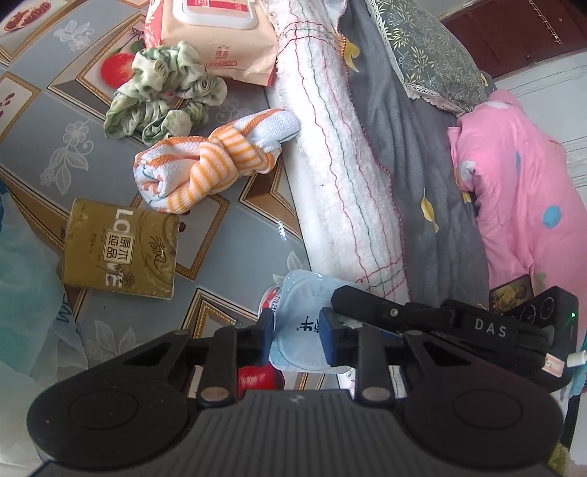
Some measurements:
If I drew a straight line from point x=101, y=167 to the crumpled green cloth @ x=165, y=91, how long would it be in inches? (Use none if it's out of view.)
2.8

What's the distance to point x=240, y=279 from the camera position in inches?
8.1

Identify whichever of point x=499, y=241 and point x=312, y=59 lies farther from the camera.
point x=499, y=241

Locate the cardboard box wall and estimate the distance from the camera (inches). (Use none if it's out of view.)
none

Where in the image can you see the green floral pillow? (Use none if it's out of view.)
x=429, y=51

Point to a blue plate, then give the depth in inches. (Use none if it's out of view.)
none

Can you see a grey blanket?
yes

